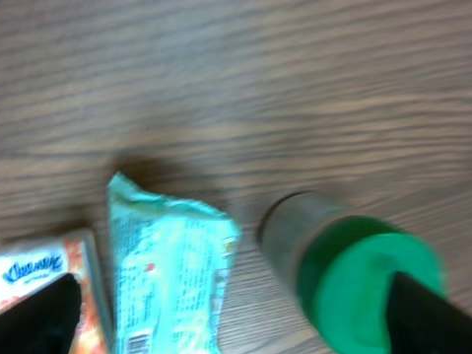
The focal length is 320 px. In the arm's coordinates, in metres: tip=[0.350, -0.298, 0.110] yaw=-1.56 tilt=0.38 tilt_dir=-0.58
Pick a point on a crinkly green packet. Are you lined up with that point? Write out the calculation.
Crinkly green packet: at (174, 236)
Going straight down, the gripper lands at: (190, 218)
Offset right in the picture ≈ -0.009 m
Offset up in the picture ≈ -0.011 m
Picture right, in the arm's axes = (cos(yaw), sin(yaw)) = (cos(-1.56), sin(-1.56)) = (0.011, -1.000)
Picture up, in the arm's axes = (-sin(yaw), cos(yaw)) = (1.000, 0.011)
Move = offset right × picture right + offset up × picture up = -0.009 × (0.011, -1.000) + (-0.011) × (1.000, 0.011) = (-0.011, 0.009) m
Goal = tip + move = (0.350, -0.298) + (-0.011, 0.009) = (0.339, -0.289) m
Distance to move = √((-0.011)² + 0.009²) = 0.014 m
Lined up (within 0.02 m)? 0.014 < 0.02, so yes
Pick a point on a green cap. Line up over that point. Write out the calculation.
Green cap: at (354, 257)
Going straight down, the gripper lands at: (190, 218)
Offset right in the picture ≈ 0.065 m
Offset up in the picture ≈ -0.007 m
Picture right, in the arm's axes = (cos(yaw), sin(yaw)) = (cos(-1.56), sin(-1.56)) = (0.011, -1.000)
Picture up, in the arm's axes = (-sin(yaw), cos(yaw)) = (1.000, 0.011)
Move = offset right × picture right + offset up × picture up = 0.065 × (0.011, -1.000) + (-0.007) × (1.000, 0.011) = (-0.006, -0.065) m
Goal = tip + move = (0.350, -0.298) + (-0.006, -0.065) = (0.344, -0.363) m
Distance to move = √((-0.006)² + (-0.065)²) = 0.065 m
Already lined up (within 0.02 m)? 0.065 ≥ 0.02, so no
